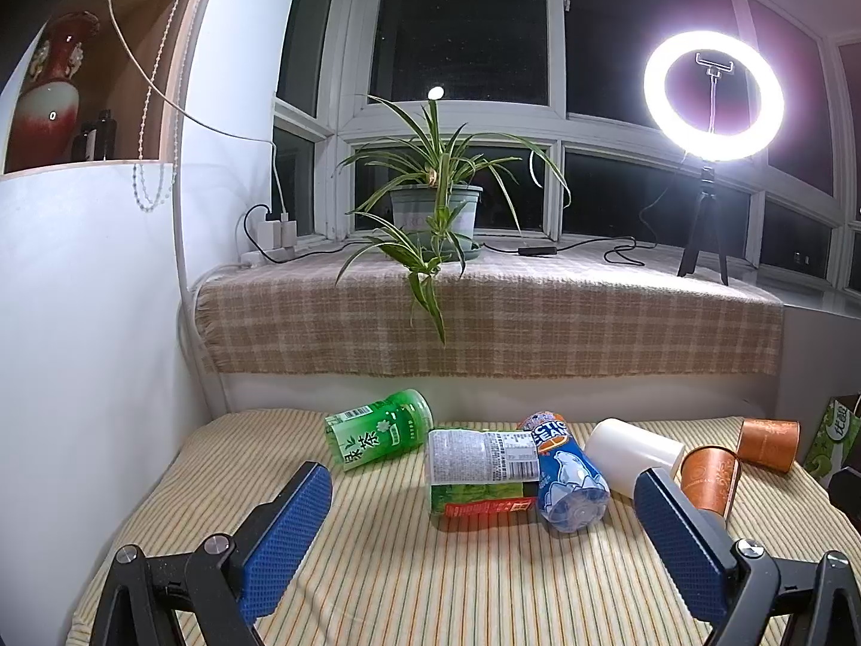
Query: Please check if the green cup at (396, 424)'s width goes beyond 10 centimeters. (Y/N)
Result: N
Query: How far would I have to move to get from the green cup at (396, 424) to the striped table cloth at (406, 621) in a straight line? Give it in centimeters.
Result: 21.7 centimeters
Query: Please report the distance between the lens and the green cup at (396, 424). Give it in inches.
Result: 15.6 inches
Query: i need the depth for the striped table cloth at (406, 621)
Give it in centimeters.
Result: 22.4 centimeters
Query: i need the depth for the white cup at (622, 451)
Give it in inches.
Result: 13.4 inches
